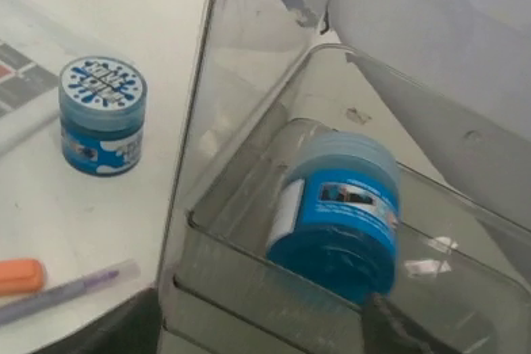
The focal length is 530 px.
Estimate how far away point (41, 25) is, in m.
0.516
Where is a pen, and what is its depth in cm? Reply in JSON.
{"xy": [18, 309], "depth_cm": 34.5}
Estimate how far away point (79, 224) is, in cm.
40.3
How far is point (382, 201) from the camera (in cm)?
25.9
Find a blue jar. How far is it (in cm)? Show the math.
Pixel: (337, 208)
Edge pixels: (278, 200), (396, 228)
Size in pixels = √((396 − 278)² + (228 − 200)²) = 121 px
Actual size ≈ 6.0 cm
Distance = focal length × actual size ÷ size in pixels = 530 × 6.0 ÷ 121 = 26.3 cm
